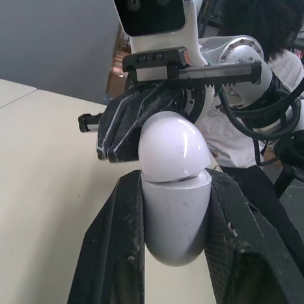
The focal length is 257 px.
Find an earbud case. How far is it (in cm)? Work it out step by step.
Location: (175, 196)
Edges: (142, 191), (210, 185)
Size in the image = √((210 − 142)² + (191 − 185)²) = 68 px
True size ≈ 1.9 cm
Distance = focal length × true size ÷ size in the image = 257 × 1.9 ÷ 68 = 7.2 cm
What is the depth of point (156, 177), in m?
0.072
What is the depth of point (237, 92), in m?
0.287
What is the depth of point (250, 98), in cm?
29.4
